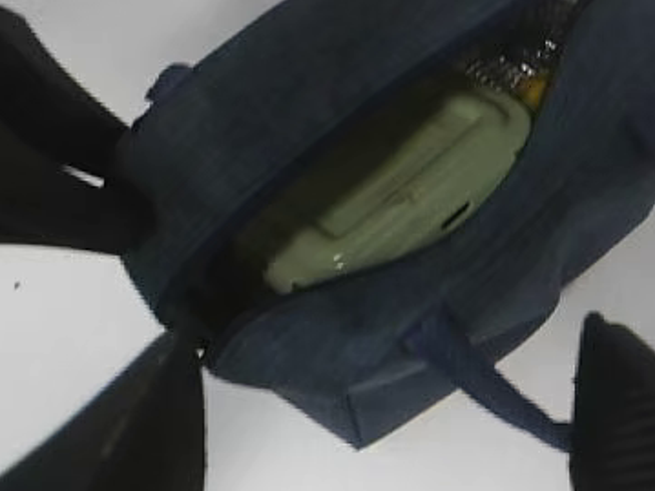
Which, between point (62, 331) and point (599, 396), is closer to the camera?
point (599, 396)

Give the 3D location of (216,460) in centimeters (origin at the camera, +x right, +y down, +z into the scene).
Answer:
(-5.8, 11.3, 48.4)

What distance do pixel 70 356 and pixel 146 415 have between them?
0.431 meters

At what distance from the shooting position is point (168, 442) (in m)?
0.104

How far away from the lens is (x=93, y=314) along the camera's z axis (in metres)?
0.512

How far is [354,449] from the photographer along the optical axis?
1.550 ft

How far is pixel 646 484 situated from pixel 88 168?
0.289 metres

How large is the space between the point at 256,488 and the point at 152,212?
20.7 cm

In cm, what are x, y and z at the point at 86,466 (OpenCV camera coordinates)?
(-2.2, 2.0, 8.7)

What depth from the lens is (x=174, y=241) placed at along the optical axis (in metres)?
0.317

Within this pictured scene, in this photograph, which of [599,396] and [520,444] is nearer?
[599,396]

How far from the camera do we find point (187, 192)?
1.042 ft

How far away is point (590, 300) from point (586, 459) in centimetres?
36.9

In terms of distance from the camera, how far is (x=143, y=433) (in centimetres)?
9.6

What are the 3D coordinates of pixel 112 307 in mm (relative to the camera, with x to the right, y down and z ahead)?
(-119, 34, 511)

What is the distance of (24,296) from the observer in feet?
1.709

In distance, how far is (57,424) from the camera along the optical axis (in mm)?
502

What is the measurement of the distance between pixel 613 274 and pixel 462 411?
10.8 centimetres

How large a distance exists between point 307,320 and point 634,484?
0.215 metres

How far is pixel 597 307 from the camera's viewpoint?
46.6 cm
